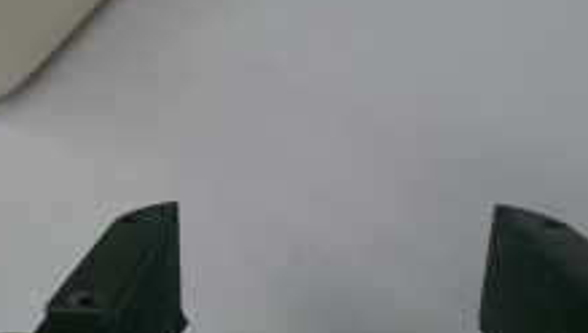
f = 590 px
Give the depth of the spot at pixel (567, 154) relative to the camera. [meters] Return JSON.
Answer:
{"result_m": 0.175}
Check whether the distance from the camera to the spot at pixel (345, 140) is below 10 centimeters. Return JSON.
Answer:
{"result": false}
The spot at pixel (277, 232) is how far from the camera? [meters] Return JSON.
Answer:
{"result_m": 0.187}
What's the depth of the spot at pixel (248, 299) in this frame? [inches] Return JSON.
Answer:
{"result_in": 7.0}
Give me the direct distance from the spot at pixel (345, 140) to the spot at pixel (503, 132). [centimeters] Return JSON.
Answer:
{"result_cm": 4.9}
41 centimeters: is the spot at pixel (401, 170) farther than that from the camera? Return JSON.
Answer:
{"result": false}
